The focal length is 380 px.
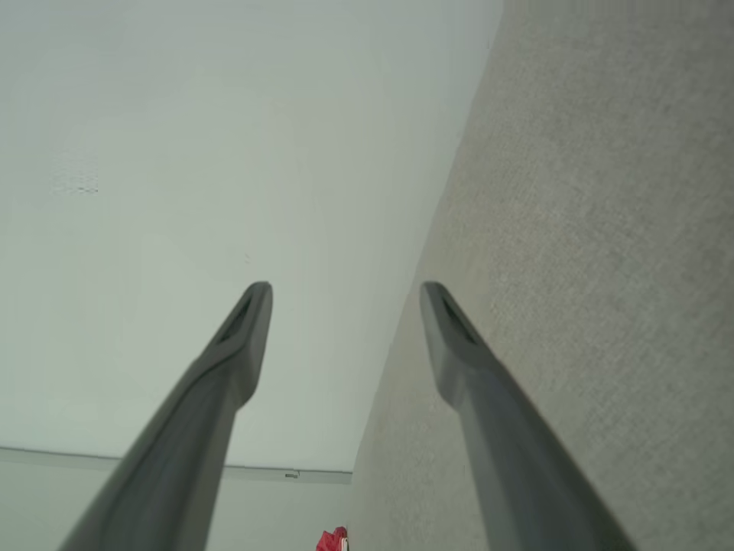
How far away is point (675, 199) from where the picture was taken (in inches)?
5.95

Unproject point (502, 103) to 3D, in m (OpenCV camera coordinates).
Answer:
(0.106, -0.135, 0.299)

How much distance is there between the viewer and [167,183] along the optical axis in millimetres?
578

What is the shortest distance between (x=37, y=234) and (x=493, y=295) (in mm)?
755

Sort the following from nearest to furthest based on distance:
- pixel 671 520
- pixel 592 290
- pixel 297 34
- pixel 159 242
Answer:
pixel 671 520 → pixel 592 290 → pixel 297 34 → pixel 159 242

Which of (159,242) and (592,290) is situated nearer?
(592,290)

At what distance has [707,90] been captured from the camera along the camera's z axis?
143 mm

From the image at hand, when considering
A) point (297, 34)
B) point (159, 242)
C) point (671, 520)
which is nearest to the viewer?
point (671, 520)

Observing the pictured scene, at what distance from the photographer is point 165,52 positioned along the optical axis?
1.577ft

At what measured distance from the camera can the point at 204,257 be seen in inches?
25.86

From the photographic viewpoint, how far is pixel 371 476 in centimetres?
51.7

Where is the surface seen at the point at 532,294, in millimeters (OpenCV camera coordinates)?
(97, 11, 226)

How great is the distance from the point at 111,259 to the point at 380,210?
0.50 m

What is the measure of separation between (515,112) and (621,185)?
126 millimetres

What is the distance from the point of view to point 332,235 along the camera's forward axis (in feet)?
2.13

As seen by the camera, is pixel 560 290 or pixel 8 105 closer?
pixel 560 290

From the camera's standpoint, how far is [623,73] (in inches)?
7.17

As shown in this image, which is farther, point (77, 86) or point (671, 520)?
point (77, 86)

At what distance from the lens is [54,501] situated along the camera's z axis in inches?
32.63

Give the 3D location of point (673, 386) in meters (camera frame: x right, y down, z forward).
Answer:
(0.115, 0.042, 0.145)

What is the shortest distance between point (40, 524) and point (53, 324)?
498 mm

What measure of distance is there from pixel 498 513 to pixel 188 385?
6.1cm

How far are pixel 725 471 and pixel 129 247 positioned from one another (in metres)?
0.76
